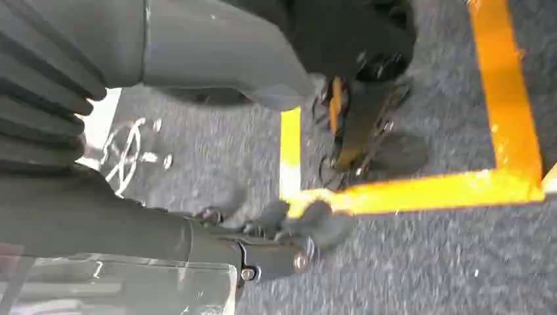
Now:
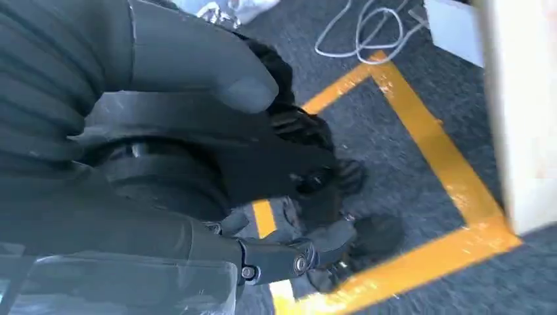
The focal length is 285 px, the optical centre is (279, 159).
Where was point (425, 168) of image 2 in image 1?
[478, 102]
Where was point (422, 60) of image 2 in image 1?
out of view
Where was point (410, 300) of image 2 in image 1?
[408, 219]
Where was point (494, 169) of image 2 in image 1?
[555, 123]
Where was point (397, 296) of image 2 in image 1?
[397, 212]
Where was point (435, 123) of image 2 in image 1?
[514, 55]
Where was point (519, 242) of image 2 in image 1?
[542, 198]
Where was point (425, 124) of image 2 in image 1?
[501, 53]
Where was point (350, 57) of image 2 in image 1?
out of view
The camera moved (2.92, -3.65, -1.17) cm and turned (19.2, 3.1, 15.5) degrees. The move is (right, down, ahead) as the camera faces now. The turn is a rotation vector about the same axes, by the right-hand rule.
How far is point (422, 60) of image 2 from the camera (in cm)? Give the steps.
Match in image 1: out of view, so can't triangulate
Depth ≈ 69.9 cm
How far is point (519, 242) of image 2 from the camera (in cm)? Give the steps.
Match in image 1: (542, 198)
Lens distortion: small
Corrected for the turn = (542, 198) rotated by (-19.2, -3.1, -15.5) degrees = (543, 223)
Parallax in x = 543 − 519 = 24 px
Pixels from centre = 543 − 279 = 264 px
Depth = (focal length × move right − pixels from centre × move ahead) ÷ parallax = (285 × 2.92 − 264 × (-1.17)) ÷ 24 = (832.2 − (-308.88)) ÷ 24 = 1141.08 ÷ 24 = 47.5 cm
